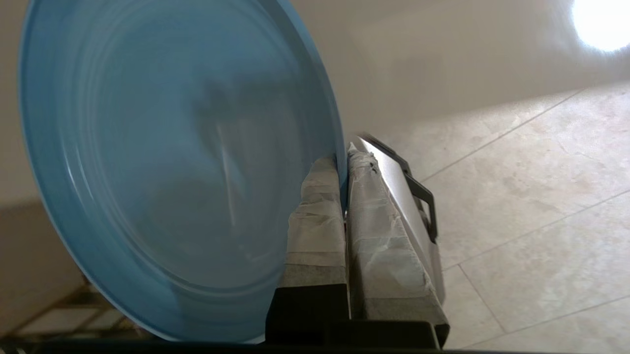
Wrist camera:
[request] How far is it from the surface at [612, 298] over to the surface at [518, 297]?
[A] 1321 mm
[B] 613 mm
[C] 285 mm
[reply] C
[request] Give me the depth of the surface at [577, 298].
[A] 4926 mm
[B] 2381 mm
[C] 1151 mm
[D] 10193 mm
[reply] C
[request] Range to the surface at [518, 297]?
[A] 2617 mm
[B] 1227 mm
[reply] B
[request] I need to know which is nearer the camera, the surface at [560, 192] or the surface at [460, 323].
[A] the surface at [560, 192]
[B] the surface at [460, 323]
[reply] A
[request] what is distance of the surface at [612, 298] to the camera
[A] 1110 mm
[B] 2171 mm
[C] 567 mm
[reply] A
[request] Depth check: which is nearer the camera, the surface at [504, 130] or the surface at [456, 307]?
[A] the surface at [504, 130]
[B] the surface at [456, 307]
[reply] A
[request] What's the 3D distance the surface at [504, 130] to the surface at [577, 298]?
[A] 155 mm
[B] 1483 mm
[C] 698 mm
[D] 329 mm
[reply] C
